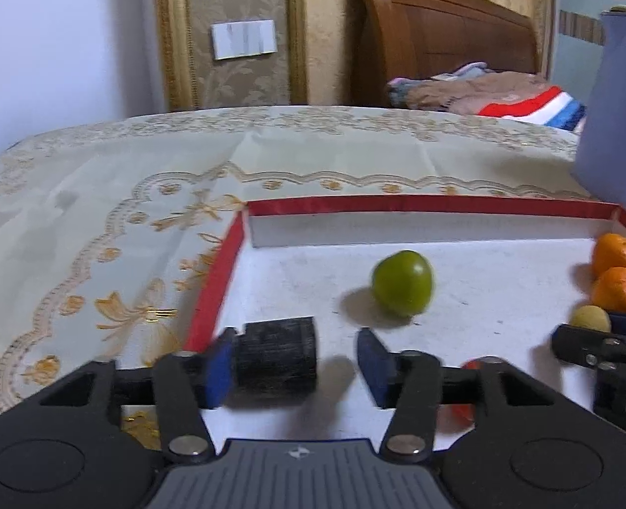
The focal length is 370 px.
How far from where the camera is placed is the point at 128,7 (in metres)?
0.63

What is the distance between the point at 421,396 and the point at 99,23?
909 mm

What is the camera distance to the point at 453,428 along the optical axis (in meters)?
0.14

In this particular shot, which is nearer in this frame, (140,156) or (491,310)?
(491,310)

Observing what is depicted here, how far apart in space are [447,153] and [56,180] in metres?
0.46

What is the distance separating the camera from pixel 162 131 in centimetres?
46.6

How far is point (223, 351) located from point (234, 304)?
0.08m

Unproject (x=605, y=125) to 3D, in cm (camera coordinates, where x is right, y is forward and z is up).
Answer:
(33.1, 29.9, 14.1)

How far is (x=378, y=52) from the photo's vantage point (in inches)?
39.63

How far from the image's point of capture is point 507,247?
9.60 inches

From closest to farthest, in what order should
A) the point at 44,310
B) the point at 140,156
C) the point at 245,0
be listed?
the point at 44,310 < the point at 140,156 < the point at 245,0

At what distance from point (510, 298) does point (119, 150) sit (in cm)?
44.8

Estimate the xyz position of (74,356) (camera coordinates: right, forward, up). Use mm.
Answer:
(-131, 168, -57)

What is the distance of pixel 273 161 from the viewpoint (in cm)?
36.4

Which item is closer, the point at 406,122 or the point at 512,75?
the point at 406,122

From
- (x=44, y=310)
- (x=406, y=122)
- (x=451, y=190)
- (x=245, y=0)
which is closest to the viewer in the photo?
(x=44, y=310)

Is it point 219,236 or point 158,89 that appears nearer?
point 219,236

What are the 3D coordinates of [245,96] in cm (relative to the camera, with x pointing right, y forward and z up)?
(-16.9, 87.1, 40.1)

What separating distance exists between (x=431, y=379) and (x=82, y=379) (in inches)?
3.54

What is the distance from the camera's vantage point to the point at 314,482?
5.2cm

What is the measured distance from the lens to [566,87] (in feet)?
8.39

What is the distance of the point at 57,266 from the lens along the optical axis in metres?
0.23

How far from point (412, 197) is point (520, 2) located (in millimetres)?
2504
